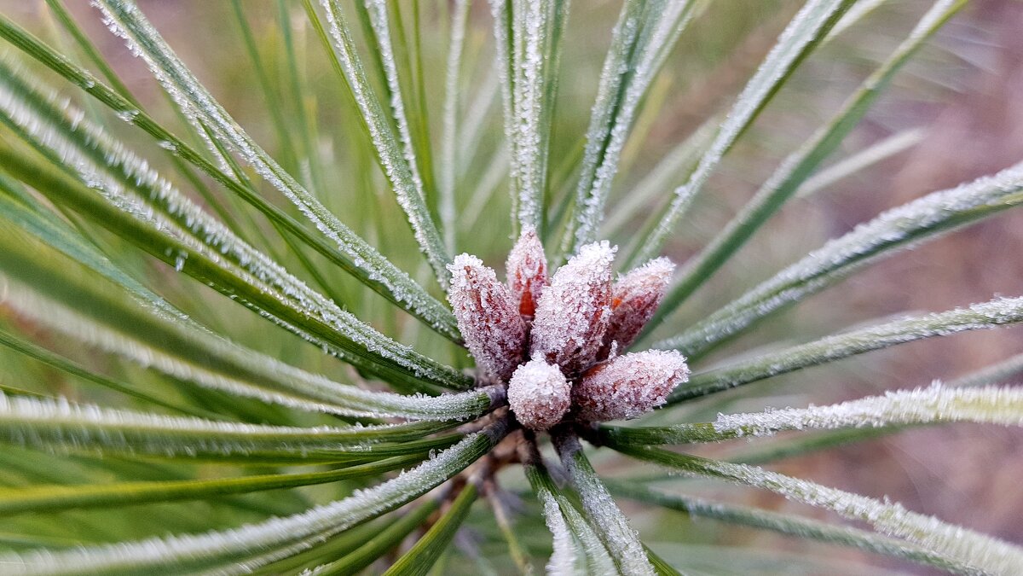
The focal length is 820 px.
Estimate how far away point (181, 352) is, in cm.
5.7
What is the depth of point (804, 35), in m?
0.087
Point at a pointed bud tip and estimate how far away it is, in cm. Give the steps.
Location: (575, 310)
Endpoints: (557, 363), (599, 242)
Span in pixels = sqrt((599 - 557)^2 + (363 - 242)^2) = 128 px
Real span: about 1.3 cm
Depth = focal length * real span / span in pixels = 820 * 1.3 / 128 = 8.3 cm
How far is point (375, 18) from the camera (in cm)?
8.6
